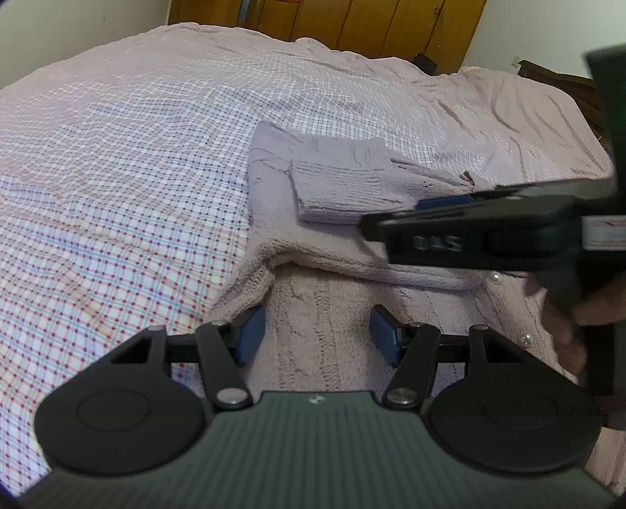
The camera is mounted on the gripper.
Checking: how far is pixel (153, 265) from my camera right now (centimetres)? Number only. 14.7
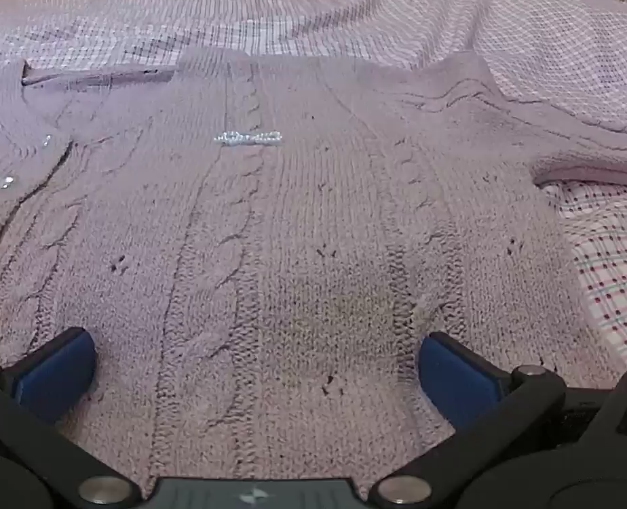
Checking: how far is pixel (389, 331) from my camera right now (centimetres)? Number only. 15.5
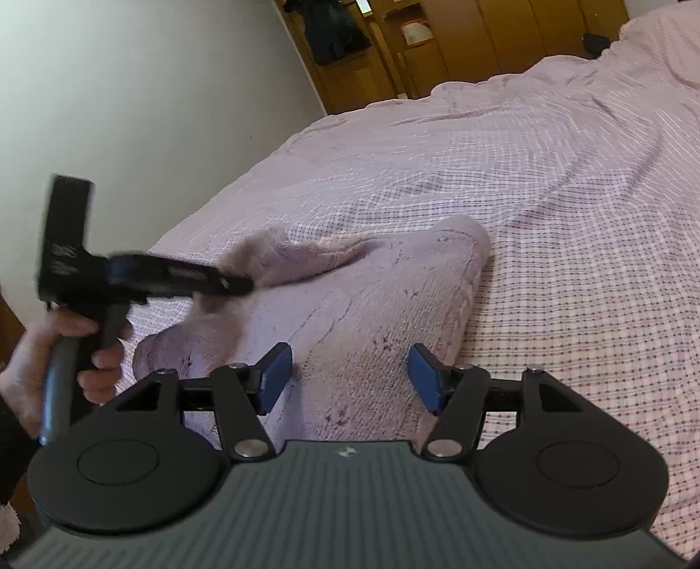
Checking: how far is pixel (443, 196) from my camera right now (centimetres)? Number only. 42.7
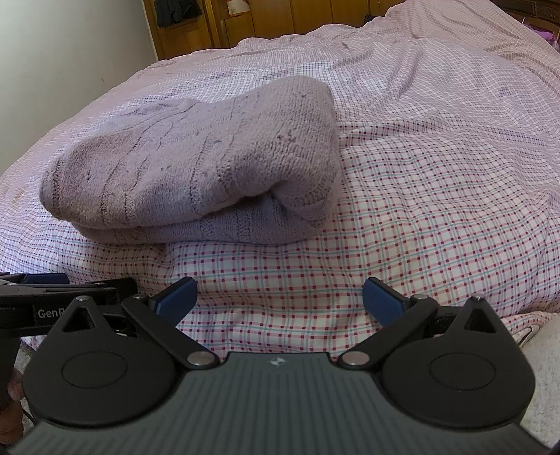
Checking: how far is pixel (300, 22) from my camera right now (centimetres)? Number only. 221.2
